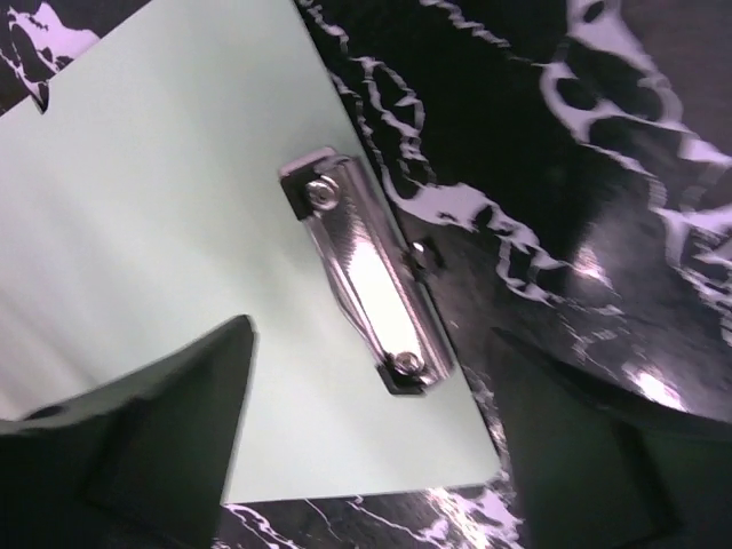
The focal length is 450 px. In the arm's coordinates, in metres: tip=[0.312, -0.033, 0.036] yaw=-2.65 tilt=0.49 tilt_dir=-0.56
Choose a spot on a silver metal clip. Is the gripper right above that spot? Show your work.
Silver metal clip: at (374, 271)
Where the gripper would land: (381, 305)
Offset right in the picture ≈ -0.002 m
Offset up in the picture ≈ 0.015 m
Picture right, in the arm's axes = (cos(yaw), sin(yaw)) = (cos(-2.65), sin(-2.65)) = (-0.882, -0.472)
Picture up, in the arm's axes = (-sin(yaw), cos(yaw)) = (0.472, -0.882)
Move = offset right * picture right + offset up * picture up = -0.002 * (-0.882, -0.472) + 0.015 * (0.472, -0.882) = (0.009, -0.012) m
Target = tip + move = (0.312, -0.033) + (0.009, -0.012) = (0.321, -0.045) m
Length of the move = sqrt(0.009^2 + (-0.012)^2) = 0.015 m
Lined up (within 0.02 m)? 0.015 < 0.02, so yes
